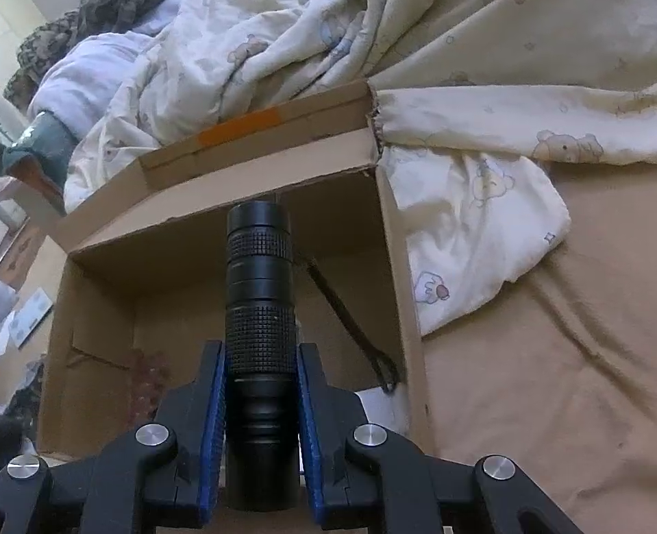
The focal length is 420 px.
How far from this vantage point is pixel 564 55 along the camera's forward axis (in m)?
0.350

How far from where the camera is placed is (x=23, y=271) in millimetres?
1876

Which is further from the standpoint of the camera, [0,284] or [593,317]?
[0,284]

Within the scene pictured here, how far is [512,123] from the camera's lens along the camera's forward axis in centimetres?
35.6

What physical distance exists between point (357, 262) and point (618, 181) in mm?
261

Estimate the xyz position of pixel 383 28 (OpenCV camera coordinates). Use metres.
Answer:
(0.070, -0.261, 0.411)

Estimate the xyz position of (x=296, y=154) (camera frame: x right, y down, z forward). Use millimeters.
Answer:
(-28, -105, 383)

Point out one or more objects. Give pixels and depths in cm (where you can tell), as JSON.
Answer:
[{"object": "tan bed sheet", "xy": [609, 426]}, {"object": "black flashlight", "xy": [259, 357], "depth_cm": 10.9}, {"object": "cream duvet", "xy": [472, 1], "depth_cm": 36.3}]

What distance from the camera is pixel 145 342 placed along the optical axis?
0.387 meters

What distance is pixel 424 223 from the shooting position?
0.355 metres

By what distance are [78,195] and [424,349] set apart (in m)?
0.431

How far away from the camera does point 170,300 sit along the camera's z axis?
400 mm

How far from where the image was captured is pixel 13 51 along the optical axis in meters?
2.377

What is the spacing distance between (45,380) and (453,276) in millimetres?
341

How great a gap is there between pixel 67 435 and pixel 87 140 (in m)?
0.467

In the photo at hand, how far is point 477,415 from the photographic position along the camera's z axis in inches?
10.44

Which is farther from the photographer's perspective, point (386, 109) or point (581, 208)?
point (386, 109)
